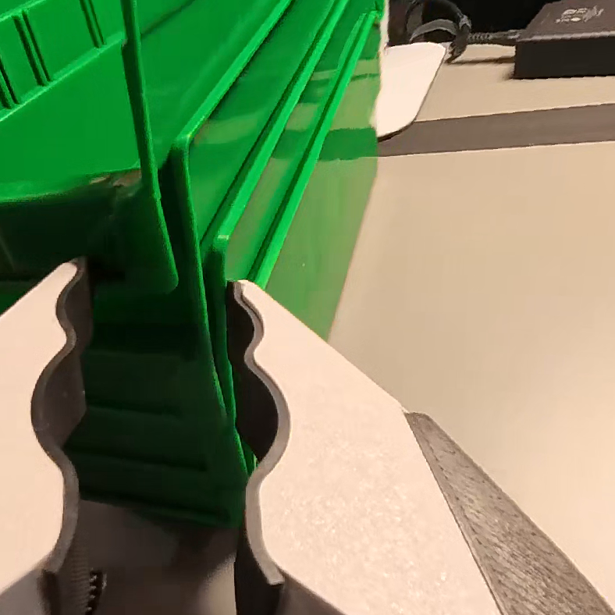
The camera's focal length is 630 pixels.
Input: In this picture, how far from the camera is the spot at pixel (x=83, y=584)? Roughly is fine. Reply in plain English.
Output: Around 0.21 m.
Input: In terms of depth, which comes first from the camera: the spot at pixel (x=457, y=343) or the spot at pixel (x=290, y=19)? Reply in plain English.
Output: The spot at pixel (x=290, y=19).
Input: Find the distance between the spot at pixel (x=610, y=172) and the spot at pixel (x=457, y=343). Roughly is fine. Reply in plain English.
Output: Roughly 0.15 m in a straight line.
